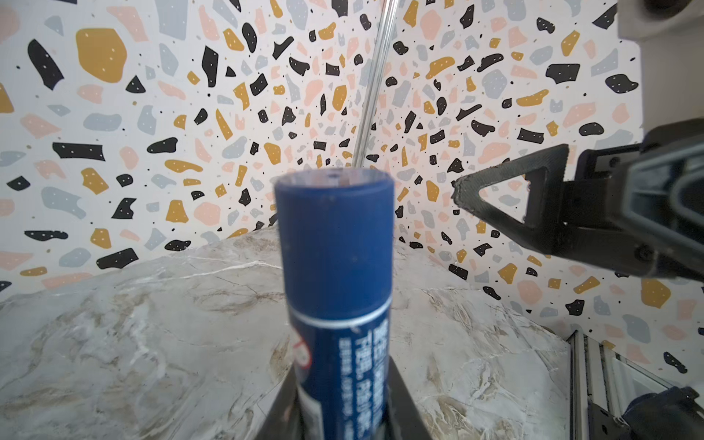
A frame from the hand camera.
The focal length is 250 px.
> Between the spot at pixel column 410, row 189 and the spot at pixel column 503, row 382, which is nearer the lens?
The spot at pixel column 503, row 382
> dist the spot at pixel column 503, row 382 to the spot at pixel column 564, row 291?
About 315mm
> When you look at this picture and think about how far things are from the camera, which would you say is nearer, the spot at pixel column 575, row 353 or the spot at pixel column 199, row 417?
The spot at pixel column 199, row 417
> Is the spot at pixel column 128, row 307 in excess of 200mm from the lens? (yes/no)
Yes
